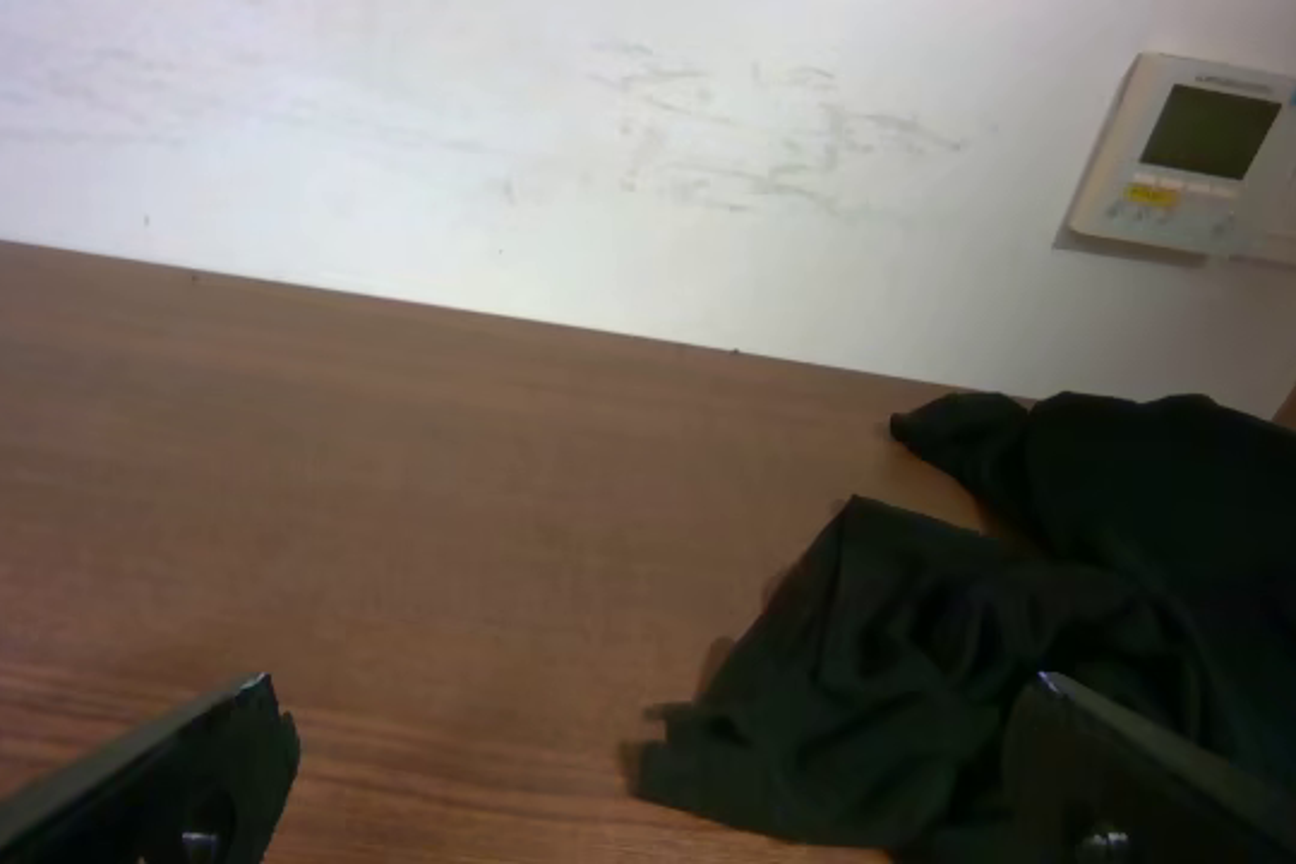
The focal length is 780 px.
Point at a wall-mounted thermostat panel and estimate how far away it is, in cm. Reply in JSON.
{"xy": [1206, 157], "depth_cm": 55.1}
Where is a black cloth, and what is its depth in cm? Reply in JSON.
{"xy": [1014, 649], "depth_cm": 31.3}
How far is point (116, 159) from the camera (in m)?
0.56
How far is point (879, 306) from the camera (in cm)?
61.6
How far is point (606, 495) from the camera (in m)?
0.43
